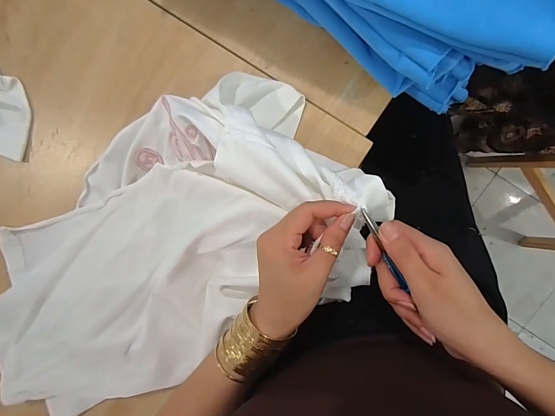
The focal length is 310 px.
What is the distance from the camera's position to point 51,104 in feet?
1.420

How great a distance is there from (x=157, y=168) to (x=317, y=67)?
0.234 metres

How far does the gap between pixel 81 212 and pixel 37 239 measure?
8.4cm

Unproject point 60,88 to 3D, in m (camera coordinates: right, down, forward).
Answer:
(-0.291, -0.161, 0.428)

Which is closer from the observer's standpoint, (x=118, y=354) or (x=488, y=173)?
(x=118, y=354)

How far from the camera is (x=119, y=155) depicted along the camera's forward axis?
1.345 ft

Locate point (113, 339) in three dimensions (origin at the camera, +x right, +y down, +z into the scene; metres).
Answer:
(-0.215, 0.172, 0.432)

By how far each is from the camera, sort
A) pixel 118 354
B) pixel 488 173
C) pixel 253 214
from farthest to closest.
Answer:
1. pixel 488 173
2. pixel 118 354
3. pixel 253 214

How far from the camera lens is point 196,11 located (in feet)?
1.283

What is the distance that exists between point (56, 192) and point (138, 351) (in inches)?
9.61

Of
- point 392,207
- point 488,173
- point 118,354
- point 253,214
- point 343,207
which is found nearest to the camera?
point 343,207

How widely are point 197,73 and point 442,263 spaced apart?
0.353 m

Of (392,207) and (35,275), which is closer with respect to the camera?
(392,207)

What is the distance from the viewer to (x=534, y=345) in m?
1.107

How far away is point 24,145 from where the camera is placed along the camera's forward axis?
1.448ft

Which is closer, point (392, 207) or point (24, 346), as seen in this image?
point (392, 207)

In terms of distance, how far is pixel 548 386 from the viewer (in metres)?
0.208

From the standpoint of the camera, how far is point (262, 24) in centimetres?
37.6

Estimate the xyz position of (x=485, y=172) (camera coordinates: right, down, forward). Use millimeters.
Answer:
(732, -125, 1068)

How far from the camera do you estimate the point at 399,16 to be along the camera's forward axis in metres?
0.254

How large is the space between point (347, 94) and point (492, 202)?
0.994 metres

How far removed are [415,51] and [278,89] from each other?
0.538ft

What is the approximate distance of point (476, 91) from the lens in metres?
0.633
